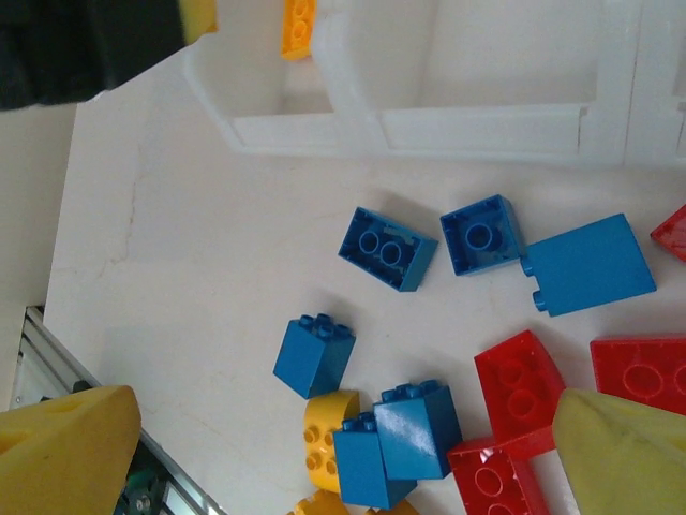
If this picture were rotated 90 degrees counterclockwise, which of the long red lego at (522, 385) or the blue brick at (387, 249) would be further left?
the blue brick

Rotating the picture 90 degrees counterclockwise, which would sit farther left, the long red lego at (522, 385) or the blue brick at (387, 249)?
the blue brick

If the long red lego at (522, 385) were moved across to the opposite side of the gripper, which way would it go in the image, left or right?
left

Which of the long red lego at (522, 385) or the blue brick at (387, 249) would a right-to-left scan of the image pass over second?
the blue brick

